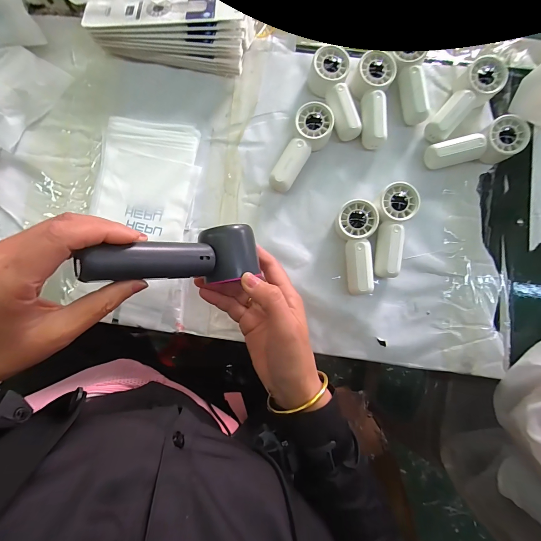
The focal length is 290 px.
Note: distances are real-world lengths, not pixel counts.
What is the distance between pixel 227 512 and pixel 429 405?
0.63m

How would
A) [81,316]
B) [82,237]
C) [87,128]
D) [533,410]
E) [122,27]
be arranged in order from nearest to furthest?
1. [82,237]
2. [81,316]
3. [533,410]
4. [122,27]
5. [87,128]

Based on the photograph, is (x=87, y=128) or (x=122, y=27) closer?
(x=122, y=27)

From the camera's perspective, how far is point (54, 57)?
0.40 m

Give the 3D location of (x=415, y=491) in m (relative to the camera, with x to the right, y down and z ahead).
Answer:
(0.493, 0.751, 1.002)

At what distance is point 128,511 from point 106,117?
0.43 meters

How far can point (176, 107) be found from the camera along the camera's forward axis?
39.4cm

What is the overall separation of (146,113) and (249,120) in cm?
14.0

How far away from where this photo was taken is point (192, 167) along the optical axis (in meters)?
0.38

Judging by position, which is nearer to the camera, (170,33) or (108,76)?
(170,33)

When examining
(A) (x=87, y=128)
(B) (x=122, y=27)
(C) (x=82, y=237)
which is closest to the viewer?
(C) (x=82, y=237)

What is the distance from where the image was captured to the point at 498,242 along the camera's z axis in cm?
37.0

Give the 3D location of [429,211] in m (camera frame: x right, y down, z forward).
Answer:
(0.205, -0.076, 0.379)

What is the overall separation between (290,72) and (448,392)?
64.7 centimetres

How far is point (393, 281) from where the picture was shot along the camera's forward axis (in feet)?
1.21

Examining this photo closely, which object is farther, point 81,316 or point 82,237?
point 81,316

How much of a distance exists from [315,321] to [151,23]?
41.2cm

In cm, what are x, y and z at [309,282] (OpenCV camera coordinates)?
(4.9, 1.5, 36.9)

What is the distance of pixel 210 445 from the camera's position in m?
0.23

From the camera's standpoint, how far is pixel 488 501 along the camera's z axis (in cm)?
42.8

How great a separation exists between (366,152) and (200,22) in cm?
25.5

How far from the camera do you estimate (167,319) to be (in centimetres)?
36.7

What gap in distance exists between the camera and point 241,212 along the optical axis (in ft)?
1.24
